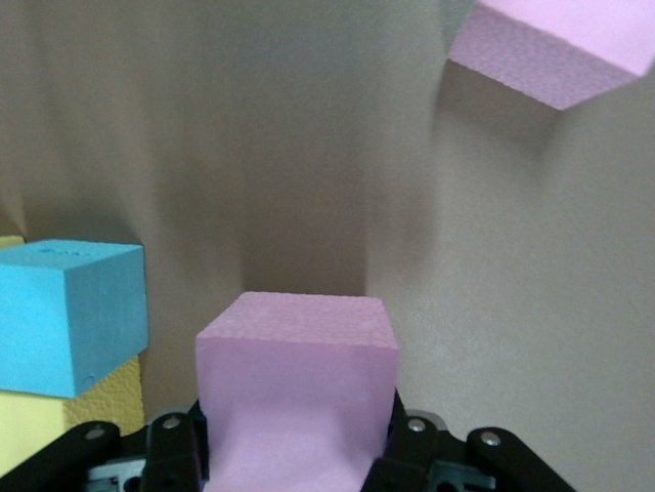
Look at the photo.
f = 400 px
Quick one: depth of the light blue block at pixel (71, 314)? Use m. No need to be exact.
0.17
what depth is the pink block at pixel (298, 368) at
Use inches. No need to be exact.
4
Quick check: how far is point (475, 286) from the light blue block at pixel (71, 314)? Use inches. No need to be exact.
8
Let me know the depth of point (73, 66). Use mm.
210
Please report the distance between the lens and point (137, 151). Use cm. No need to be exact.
21
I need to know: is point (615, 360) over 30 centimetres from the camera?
nope
